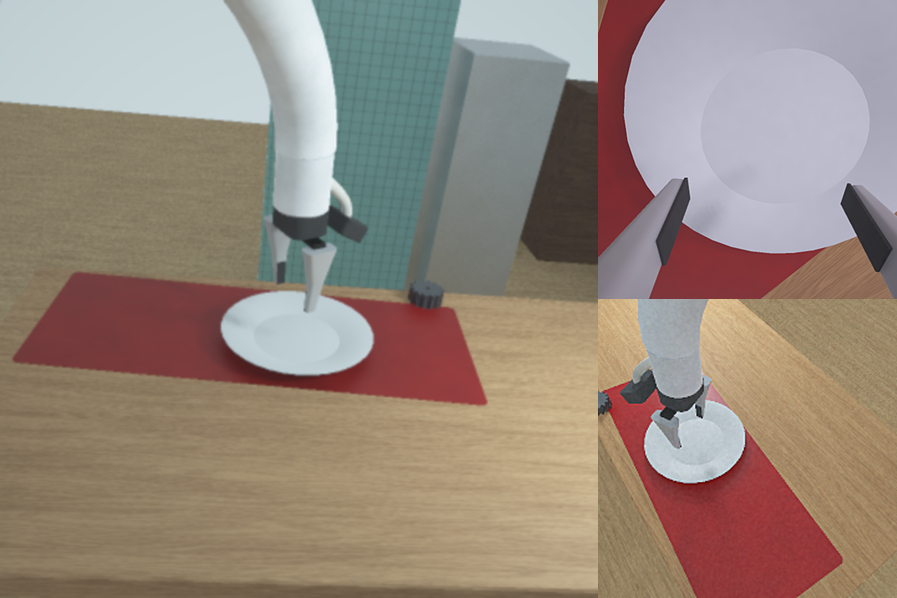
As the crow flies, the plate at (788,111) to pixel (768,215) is 86 mm.
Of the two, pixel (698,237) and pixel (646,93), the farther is pixel (698,237).
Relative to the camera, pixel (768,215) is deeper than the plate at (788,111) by 36 mm.
